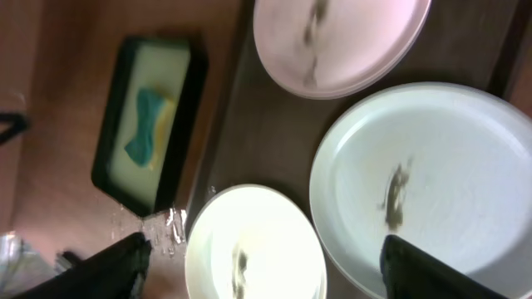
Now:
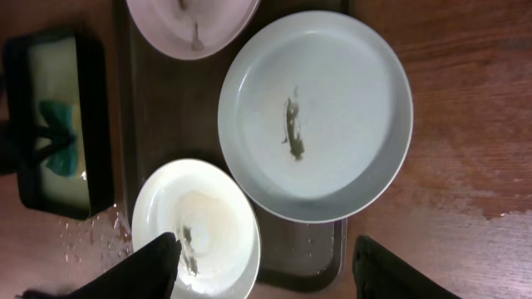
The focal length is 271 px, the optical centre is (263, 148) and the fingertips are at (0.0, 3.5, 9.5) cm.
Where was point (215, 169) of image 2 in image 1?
[295, 208]
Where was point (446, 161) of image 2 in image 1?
out of view
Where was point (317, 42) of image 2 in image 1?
[451, 120]
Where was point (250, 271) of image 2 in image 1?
out of view
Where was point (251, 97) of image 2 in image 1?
[356, 152]
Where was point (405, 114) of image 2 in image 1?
out of view
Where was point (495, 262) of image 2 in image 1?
out of view
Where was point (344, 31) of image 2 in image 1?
[490, 116]
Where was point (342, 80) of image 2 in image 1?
[471, 167]
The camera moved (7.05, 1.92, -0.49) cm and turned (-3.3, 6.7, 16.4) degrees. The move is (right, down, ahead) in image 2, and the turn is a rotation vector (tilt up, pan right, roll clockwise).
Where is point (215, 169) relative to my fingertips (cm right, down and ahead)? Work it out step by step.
In image 1: (295, 208)
Lens distortion: small
Corrected for the turn = (295, 208) rotated by (3.3, -6.7, -16.4) degrees = (277, 185)
Disparity in x = 277 − 215 = 62 px
Pixels from centre = 277 − 263 = 14 px
Depth = (focal length × move right − pixels from centre × move ahead) / disparity = (271 × 7.05 − 14 × (-0.49)) / 62 = (1910.55 − (-6.86)) / 62 = 1917.41 / 62 = 30.9 cm
Right of the camera = (x − centre x) × depth / focal length = (215 − 263) × 30.9 / 271 = -5.5 cm
Down from the camera = (y − centre y) × depth / focal length = (169 − 148) × 30.9 / 271 = 2.4 cm
Offset = (right, down, depth) − fingertips = (-5.5, 2.4, 30.9) − (0.0, 3.5, 9.5) = (-5.5, -1.1, 21.4) cm
Would closing now pinch that exact spot? no
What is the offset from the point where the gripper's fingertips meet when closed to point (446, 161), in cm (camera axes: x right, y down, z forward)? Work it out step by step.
In image 1: out of view, so can't triangulate
Depth ≈ 22.7 cm
Right of the camera ≈ 15.6 cm
Down from the camera ≈ 1.1 cm
Offset = (right, down, depth) − fingertips = (15.6, 1.1, 22.7) − (0.0, 3.5, 9.5) = (15.6, -2.4, 13.2) cm
Would closing now pinch that exact spot? no
